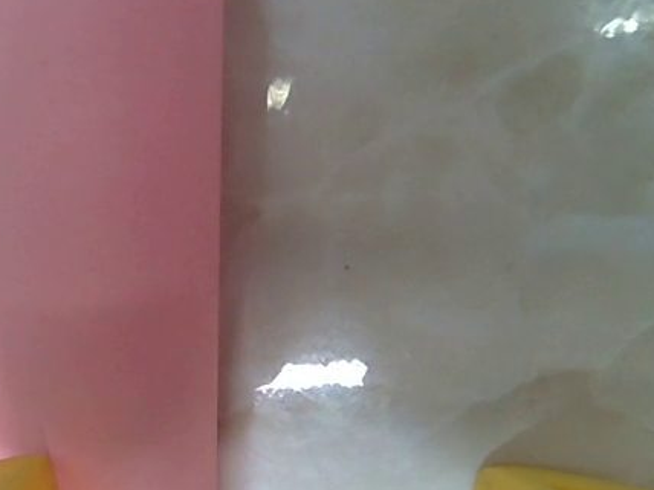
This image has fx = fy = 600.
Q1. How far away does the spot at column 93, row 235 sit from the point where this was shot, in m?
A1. 0.081 meters

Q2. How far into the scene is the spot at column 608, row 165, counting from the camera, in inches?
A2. 2.9 inches

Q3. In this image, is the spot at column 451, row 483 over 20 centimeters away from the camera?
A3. nope

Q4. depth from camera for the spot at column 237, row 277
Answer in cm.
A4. 8.6 centimeters

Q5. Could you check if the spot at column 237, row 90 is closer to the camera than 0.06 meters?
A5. nope

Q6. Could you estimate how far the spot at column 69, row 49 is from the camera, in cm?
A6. 7.4 centimeters

